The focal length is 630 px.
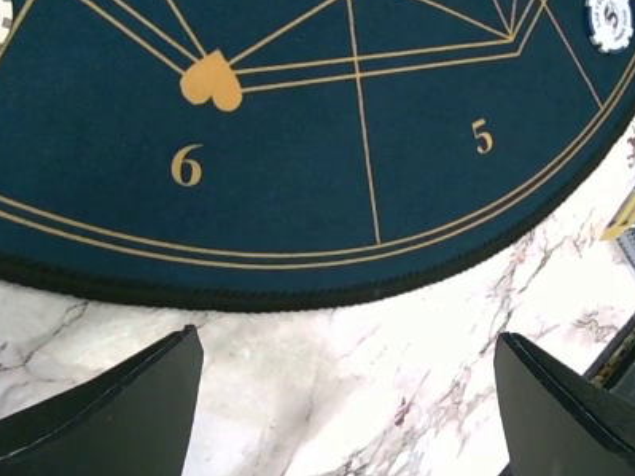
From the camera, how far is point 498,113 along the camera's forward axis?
0.31 meters

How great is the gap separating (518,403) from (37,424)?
0.286 feet

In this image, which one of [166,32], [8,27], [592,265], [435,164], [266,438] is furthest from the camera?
[592,265]

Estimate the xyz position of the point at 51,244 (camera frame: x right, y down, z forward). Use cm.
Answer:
(-9.1, 0.2, 22.4)

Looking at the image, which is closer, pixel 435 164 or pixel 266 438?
pixel 266 438

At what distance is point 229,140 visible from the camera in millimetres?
251

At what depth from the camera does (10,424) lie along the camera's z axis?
93 millimetres

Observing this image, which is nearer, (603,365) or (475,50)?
(475,50)

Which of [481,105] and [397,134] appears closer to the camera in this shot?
[397,134]

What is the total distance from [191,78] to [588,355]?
27.5cm

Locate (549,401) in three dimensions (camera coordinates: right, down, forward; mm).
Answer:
(39, 27, 99)

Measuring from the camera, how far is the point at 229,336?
258 millimetres

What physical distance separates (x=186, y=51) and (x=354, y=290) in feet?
0.39

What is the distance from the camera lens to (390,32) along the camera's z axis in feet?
0.93

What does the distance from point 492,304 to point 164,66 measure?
0.20 metres

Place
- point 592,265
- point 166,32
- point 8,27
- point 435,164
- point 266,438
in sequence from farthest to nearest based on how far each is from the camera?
point 592,265
point 435,164
point 266,438
point 166,32
point 8,27

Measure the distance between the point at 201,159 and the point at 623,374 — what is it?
0.30 meters

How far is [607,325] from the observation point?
1.209 ft

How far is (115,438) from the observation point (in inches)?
4.00

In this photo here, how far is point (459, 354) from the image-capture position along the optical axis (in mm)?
315

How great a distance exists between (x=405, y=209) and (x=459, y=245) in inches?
1.49

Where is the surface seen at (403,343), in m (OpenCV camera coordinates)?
(0.042, 0.051, 0.298)

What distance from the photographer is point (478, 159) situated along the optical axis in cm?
30.8
